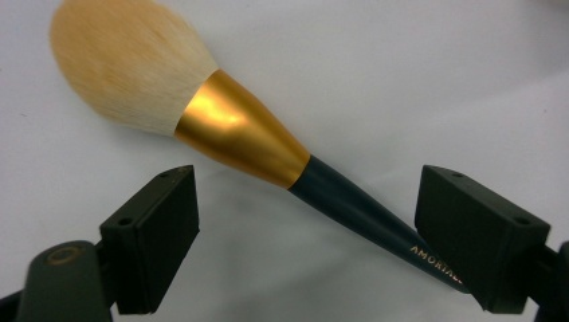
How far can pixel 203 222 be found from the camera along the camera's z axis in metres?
0.12

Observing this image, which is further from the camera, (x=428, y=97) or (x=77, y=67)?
(x=428, y=97)

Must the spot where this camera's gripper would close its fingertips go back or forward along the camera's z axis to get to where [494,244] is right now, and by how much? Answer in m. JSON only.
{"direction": "back", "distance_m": 0.048}

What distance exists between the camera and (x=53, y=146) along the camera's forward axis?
11.3cm

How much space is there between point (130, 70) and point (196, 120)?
24 mm

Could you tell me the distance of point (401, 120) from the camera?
0.12 meters

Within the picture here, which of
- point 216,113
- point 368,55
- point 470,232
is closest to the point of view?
point 470,232

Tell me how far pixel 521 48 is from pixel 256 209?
0.436 ft

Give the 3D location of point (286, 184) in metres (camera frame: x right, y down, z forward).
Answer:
(0.001, 0.009, 0.106)

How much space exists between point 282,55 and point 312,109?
25mm

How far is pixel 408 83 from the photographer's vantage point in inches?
4.80

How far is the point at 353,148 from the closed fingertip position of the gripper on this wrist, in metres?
0.02

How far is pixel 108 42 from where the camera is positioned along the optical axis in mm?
87

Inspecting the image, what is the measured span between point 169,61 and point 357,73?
2.86 inches

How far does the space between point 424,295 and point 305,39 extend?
0.12 metres

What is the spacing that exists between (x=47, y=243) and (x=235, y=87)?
9.9cm

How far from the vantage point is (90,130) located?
0.372 ft

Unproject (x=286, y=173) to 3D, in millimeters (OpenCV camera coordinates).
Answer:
(1, 5, 104)

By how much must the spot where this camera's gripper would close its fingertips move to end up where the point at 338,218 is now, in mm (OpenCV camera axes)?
(11, 16, 0)

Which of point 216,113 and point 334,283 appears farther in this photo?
point 334,283

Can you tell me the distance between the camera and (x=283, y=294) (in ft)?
0.41

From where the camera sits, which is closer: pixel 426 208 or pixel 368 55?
pixel 426 208

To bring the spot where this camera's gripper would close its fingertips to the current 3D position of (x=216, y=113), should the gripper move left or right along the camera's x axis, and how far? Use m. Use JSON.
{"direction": "left", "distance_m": 0.033}

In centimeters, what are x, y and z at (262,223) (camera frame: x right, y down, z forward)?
(-0.9, 2.6, 12.2)

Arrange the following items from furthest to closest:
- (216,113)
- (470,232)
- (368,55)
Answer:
(368,55), (216,113), (470,232)

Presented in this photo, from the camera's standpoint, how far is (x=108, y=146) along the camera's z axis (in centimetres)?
11.4

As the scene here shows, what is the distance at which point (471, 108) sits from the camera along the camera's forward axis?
125 mm
